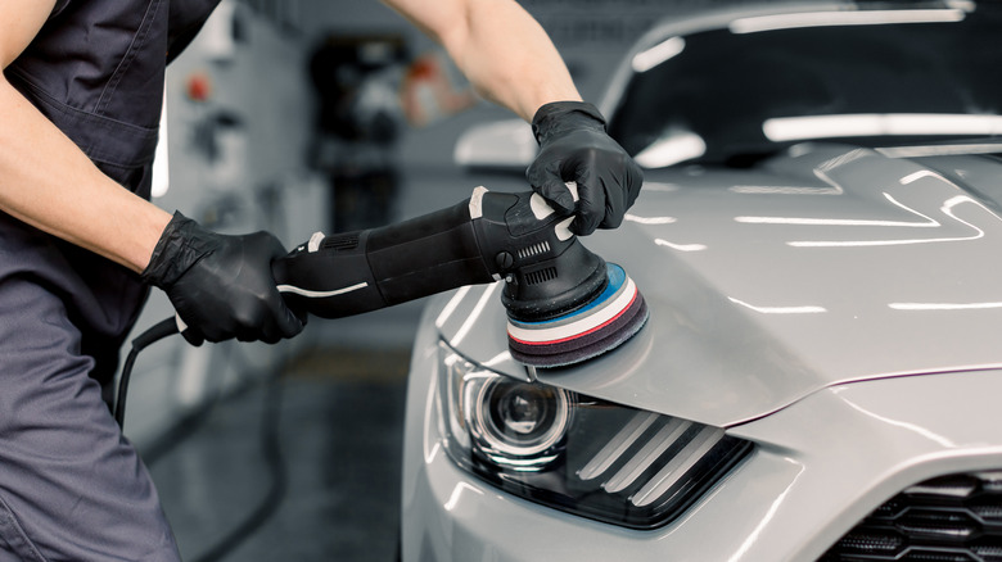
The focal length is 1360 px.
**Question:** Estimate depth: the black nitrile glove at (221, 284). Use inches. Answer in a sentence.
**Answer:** Looking through the camera, the black nitrile glove at (221, 284) is about 60.4 in away.

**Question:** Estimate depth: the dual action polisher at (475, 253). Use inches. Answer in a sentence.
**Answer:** Looking through the camera, the dual action polisher at (475, 253) is about 60.3 in away.

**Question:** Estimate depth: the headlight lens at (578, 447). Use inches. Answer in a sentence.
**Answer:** Looking through the camera, the headlight lens at (578, 447) is about 63.5 in away.

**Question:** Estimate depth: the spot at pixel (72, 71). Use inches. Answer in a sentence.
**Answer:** Looking through the camera, the spot at pixel (72, 71) is about 62.2 in away.

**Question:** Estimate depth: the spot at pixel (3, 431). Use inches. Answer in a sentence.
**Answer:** Looking through the camera, the spot at pixel (3, 431) is about 59.1 in away.

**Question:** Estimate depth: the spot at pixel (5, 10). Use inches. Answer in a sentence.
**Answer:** Looking through the camera, the spot at pixel (5, 10) is about 56.8 in away.

